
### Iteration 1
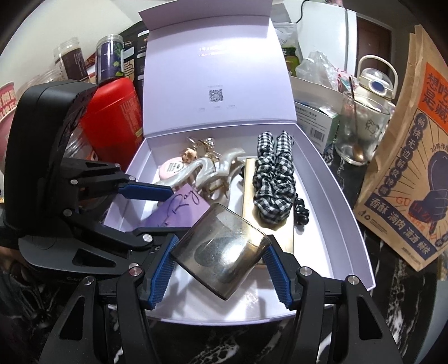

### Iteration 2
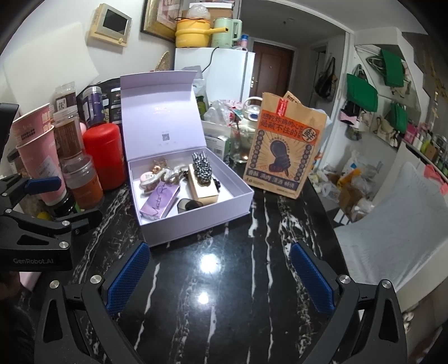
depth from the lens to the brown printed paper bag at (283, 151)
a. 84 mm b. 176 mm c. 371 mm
c
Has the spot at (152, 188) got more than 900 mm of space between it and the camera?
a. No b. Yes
a
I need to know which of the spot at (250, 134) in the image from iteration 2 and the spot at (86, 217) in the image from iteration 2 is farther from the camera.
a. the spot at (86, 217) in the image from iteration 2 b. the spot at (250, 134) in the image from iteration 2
b
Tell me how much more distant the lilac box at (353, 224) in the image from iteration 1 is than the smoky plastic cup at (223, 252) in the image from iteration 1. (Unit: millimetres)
23 mm
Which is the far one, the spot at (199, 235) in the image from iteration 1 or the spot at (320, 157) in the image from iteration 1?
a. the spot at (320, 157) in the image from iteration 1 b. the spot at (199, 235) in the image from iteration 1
a
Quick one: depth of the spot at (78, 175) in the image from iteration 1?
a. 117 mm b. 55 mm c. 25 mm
a
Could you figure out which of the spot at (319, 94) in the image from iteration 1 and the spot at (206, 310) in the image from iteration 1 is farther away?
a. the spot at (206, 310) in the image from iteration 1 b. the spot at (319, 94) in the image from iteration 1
b
